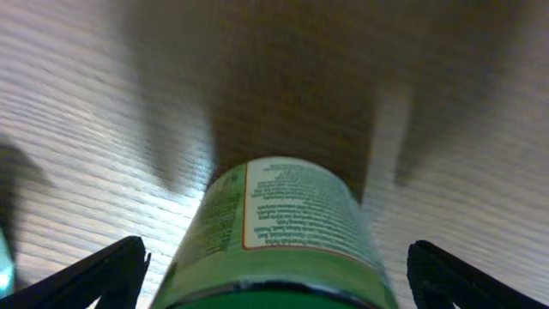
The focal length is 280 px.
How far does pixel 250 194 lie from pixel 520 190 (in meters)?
0.111

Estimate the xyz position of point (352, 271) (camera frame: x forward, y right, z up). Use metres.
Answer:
(0.061, 0.016, -0.026)

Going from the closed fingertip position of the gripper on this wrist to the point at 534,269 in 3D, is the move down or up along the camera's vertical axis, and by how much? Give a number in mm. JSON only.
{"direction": "down", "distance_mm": 20}

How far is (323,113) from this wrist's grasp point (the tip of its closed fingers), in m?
0.052

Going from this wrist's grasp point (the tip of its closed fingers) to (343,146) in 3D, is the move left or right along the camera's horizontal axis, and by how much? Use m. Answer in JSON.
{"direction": "right", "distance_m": 0.026}

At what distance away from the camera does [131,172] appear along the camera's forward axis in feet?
0.371

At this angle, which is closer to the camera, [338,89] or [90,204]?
[338,89]

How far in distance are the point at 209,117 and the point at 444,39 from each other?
0.084 metres

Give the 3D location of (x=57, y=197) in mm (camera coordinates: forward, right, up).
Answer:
(119, -95, -18)

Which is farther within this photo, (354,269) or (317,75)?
(317,75)

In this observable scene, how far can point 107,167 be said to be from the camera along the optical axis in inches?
4.42

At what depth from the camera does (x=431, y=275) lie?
8.0 centimetres

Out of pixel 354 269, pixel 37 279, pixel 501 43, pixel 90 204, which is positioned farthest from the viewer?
pixel 37 279

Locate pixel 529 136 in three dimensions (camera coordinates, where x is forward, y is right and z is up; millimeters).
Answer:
(103, 95, 7)

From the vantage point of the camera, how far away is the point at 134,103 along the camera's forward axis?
101mm

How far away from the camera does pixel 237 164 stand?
0.110 m

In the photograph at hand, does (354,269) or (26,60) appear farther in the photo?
(26,60)

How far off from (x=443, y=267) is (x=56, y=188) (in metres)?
0.146

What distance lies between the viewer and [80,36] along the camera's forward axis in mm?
92

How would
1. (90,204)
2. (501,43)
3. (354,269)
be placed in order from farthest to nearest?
1. (90,204)
2. (501,43)
3. (354,269)

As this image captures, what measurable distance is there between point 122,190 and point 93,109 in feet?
0.116

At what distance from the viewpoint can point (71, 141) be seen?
10.8 centimetres

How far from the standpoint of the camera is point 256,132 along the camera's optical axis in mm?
105

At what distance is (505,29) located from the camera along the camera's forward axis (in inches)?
3.49

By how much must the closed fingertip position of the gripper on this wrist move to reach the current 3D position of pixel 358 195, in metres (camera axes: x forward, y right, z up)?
(0.020, 0.035, 0.017)

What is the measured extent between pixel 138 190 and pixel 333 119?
8.5 cm

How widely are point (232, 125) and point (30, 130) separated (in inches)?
3.10
